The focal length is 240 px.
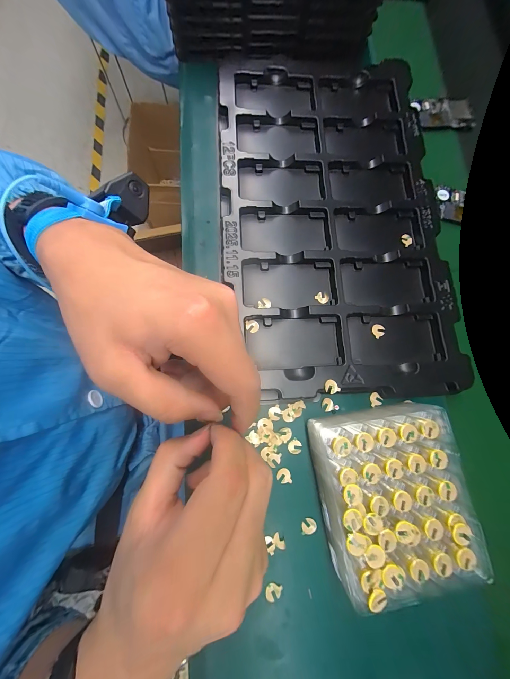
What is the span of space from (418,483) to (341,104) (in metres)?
0.619

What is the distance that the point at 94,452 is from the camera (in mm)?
254

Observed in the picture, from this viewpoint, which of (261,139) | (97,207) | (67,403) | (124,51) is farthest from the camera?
(124,51)

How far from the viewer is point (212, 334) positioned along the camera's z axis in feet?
0.351

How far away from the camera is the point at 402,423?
268 mm

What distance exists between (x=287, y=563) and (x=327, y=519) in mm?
76

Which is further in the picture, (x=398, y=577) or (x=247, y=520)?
(x=398, y=577)

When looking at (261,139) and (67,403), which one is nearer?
(67,403)

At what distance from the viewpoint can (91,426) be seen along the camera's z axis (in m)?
0.251

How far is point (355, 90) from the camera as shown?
1.414 feet

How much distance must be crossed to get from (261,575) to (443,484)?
0.771 ft

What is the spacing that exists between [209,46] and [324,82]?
210mm

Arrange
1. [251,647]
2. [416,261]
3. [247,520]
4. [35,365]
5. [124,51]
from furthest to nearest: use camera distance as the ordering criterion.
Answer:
[124,51] > [416,261] > [251,647] > [35,365] > [247,520]

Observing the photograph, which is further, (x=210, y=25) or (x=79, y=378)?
(x=210, y=25)

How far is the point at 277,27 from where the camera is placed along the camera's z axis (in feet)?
1.306

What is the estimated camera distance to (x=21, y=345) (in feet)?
0.621

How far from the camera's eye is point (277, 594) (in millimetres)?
276

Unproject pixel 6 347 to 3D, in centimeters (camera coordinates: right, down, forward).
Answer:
(-18.4, 0.6, 17.6)

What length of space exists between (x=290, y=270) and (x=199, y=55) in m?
0.434

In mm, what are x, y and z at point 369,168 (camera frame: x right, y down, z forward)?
(189, -283, 393)

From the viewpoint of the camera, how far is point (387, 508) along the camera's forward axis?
0.245 meters

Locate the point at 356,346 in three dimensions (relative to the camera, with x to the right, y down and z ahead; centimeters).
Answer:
(14.1, 0.9, 32.9)

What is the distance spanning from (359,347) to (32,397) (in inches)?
13.93
